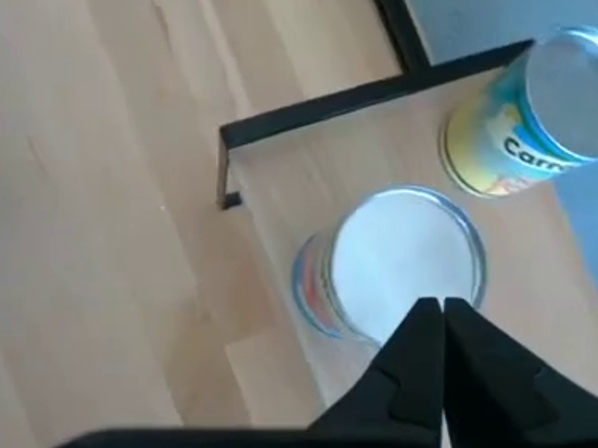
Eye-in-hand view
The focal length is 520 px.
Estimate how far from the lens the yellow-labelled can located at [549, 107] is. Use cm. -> It's roughly 22.8 centimetres from the lens.
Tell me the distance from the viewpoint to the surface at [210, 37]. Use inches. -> About 18.3 inches from the camera.
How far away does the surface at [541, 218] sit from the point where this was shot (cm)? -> The surface at [541, 218] sits about 32.4 centimetres away.
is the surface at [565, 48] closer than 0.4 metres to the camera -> Yes
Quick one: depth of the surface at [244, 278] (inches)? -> 17.1 inches.
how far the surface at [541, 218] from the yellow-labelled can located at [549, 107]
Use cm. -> Straight line: 11.8 centimetres.
